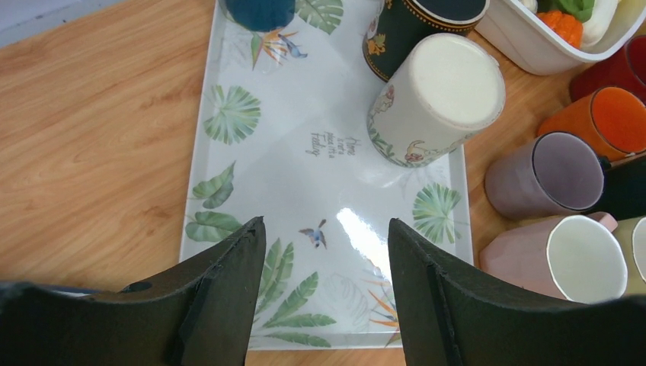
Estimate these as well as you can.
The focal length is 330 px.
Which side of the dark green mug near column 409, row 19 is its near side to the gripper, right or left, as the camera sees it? Left.
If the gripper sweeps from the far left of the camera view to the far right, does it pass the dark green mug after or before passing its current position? After.
